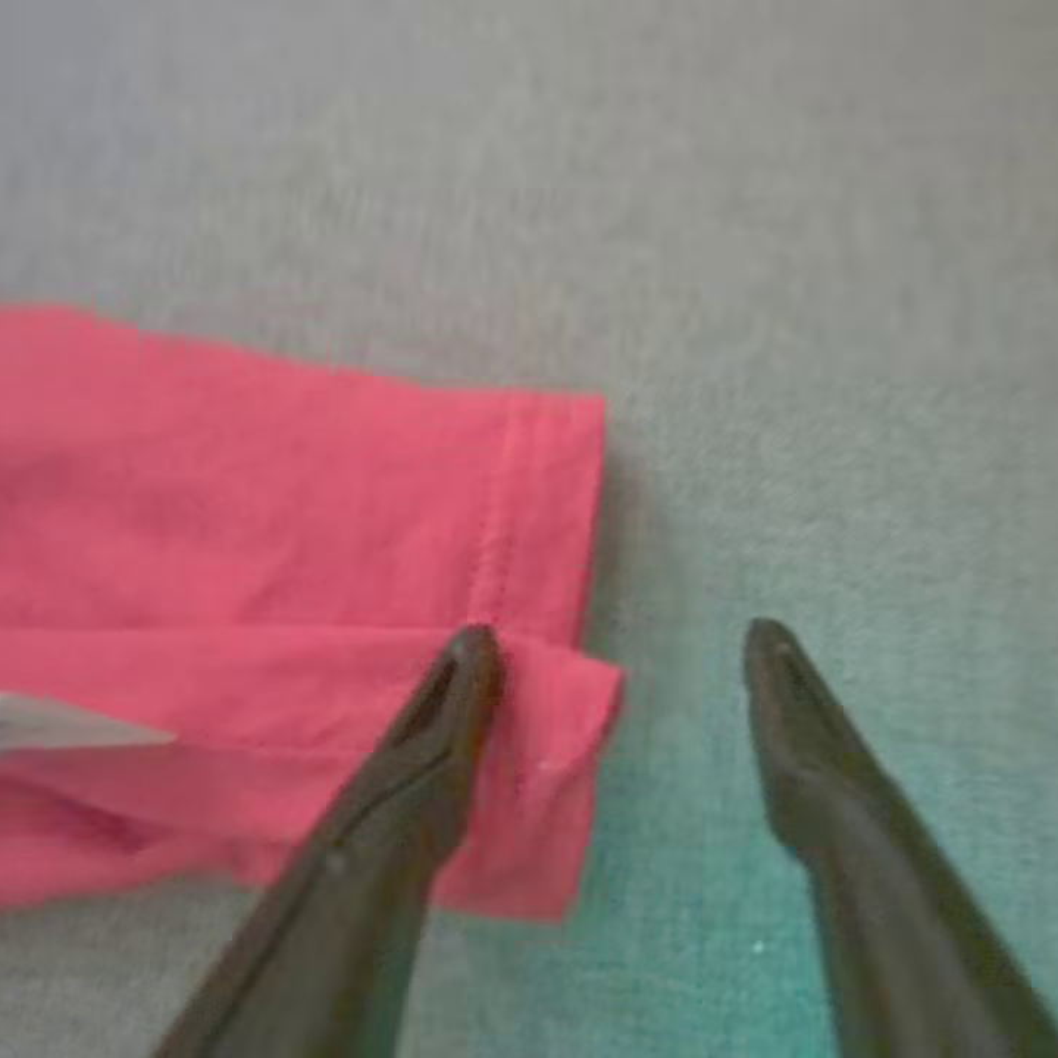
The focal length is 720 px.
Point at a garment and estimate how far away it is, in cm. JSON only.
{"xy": [168, 531], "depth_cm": 12.3}
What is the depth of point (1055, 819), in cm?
12.3
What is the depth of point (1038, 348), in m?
0.15
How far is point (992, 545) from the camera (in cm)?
13.8
